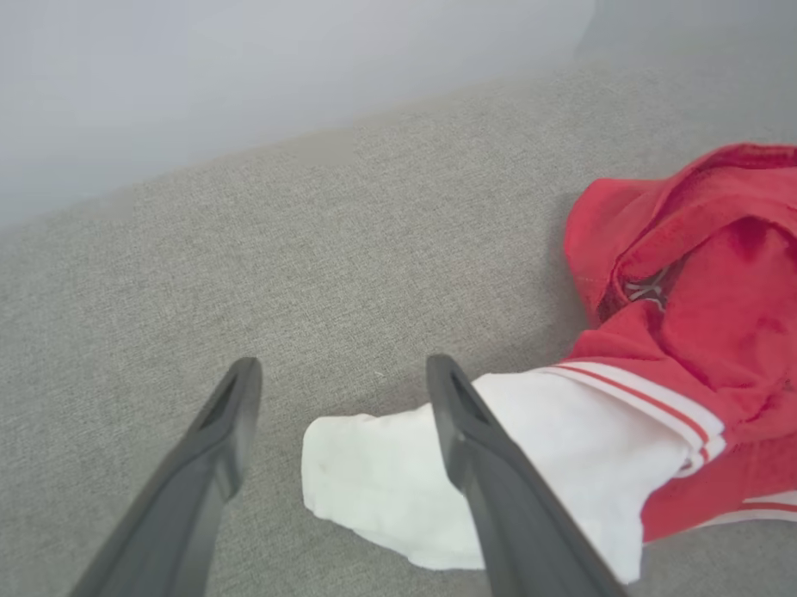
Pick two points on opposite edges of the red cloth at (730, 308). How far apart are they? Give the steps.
Real span ≈ 17.8 cm
Edge pixels: (730, 146), (730, 520)
Apparent span = 520 − 146 = 374 px
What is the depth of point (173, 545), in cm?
6.0
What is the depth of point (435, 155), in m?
0.299
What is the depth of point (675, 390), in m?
0.136
